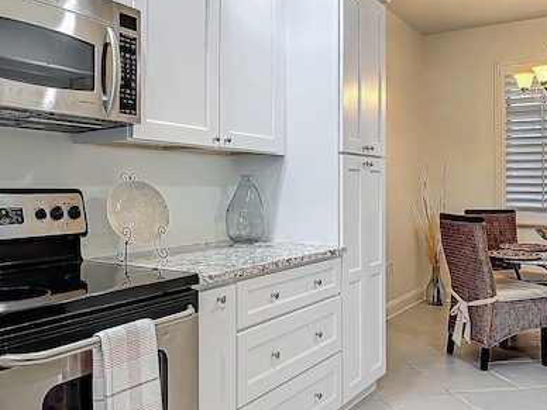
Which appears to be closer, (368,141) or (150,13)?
(150,13)

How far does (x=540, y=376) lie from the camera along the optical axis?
385 centimetres

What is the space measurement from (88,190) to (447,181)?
15.0 ft

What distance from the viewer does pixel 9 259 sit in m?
1.93

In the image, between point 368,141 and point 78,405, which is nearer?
point 78,405

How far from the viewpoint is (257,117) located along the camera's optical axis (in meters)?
2.80

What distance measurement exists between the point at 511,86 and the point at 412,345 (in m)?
2.82

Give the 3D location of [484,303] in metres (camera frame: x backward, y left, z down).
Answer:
(-3.91, -1.35, 0.63)

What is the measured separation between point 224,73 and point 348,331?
1451mm

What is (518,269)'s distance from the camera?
15.9ft

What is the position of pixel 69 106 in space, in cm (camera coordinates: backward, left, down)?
(-179, 64, -31)

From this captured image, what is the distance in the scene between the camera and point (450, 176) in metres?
6.07

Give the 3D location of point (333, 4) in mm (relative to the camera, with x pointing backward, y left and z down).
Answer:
(-2912, -296, -1000)

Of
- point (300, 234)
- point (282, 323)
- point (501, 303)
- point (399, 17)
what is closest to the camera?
point (282, 323)

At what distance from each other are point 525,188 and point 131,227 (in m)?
4.53

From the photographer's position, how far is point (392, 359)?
13.5ft

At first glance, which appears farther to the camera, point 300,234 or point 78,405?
point 300,234

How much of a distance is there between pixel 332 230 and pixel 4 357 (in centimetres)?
189

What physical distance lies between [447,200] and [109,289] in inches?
196

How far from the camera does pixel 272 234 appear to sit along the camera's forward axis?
309 centimetres

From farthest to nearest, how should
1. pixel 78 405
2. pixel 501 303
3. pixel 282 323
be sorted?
pixel 501 303, pixel 282 323, pixel 78 405

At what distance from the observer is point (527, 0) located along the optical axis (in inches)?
199

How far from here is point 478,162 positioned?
5.92 meters
